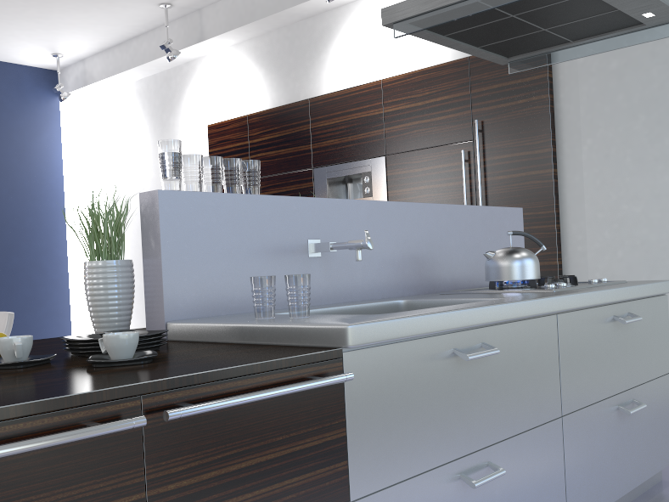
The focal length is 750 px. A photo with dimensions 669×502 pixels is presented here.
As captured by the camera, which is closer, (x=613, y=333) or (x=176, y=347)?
(x=176, y=347)

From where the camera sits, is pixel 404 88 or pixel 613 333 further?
pixel 404 88

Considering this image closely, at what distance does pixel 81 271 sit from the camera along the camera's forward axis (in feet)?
30.2

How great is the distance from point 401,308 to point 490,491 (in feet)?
2.83

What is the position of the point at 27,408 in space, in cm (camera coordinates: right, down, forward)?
(-49, 25, 120)

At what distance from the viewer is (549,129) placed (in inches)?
196

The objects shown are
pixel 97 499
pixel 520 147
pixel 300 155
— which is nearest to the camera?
pixel 97 499

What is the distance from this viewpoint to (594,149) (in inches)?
190

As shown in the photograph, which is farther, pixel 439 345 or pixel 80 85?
pixel 80 85

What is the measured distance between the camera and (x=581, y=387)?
8.79ft

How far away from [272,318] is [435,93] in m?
3.88

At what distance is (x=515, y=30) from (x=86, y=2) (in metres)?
4.73

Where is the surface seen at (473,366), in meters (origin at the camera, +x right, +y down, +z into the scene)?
(0.40, 0.33, 2.16)

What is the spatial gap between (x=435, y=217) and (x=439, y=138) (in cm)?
241

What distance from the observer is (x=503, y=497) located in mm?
2249

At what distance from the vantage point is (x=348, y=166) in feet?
20.3

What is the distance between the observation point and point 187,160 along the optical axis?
2365 mm

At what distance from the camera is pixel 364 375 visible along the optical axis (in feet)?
5.93

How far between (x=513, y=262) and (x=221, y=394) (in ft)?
5.76

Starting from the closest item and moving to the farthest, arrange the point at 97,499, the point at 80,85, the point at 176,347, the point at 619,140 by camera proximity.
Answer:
1. the point at 97,499
2. the point at 176,347
3. the point at 619,140
4. the point at 80,85

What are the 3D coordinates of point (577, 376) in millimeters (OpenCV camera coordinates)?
(868, 448, 2658)

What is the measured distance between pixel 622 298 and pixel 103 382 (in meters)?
2.19

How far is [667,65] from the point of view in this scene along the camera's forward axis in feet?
14.8
